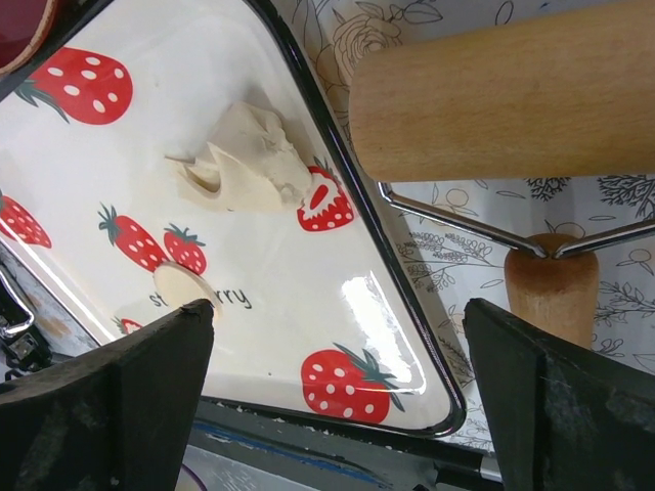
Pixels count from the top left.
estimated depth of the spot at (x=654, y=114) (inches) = 3
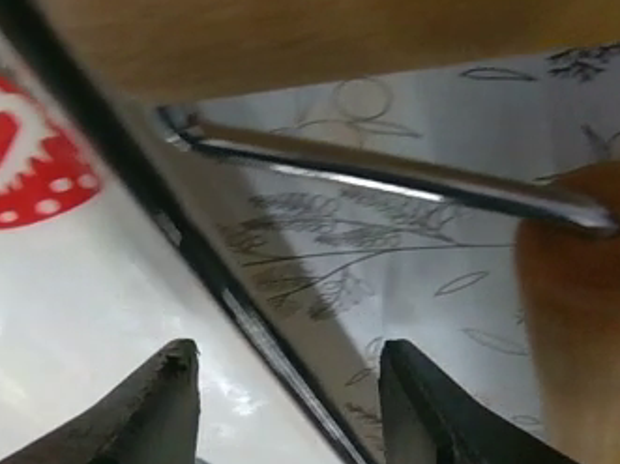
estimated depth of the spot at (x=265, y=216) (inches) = 6
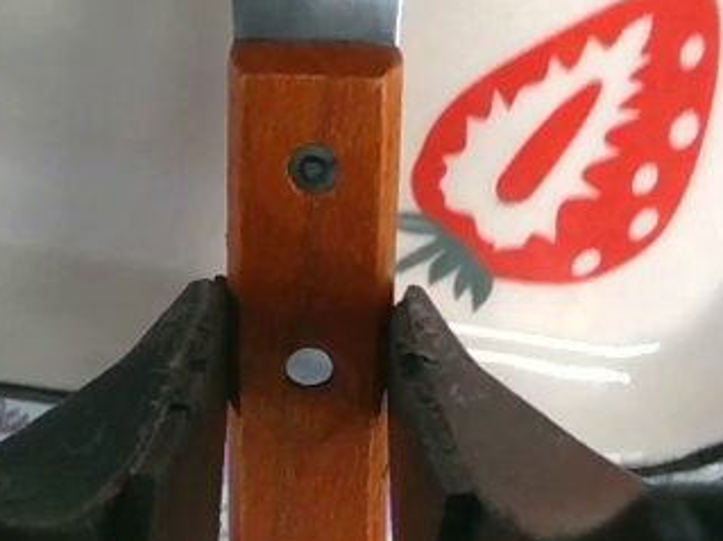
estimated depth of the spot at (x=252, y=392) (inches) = 5
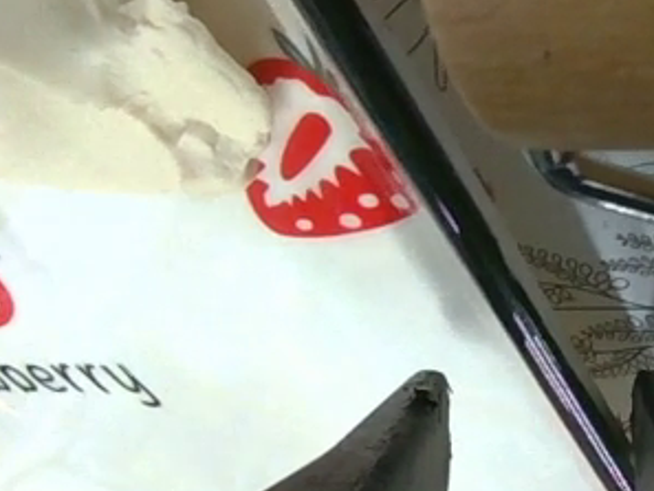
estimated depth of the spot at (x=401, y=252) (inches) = 6
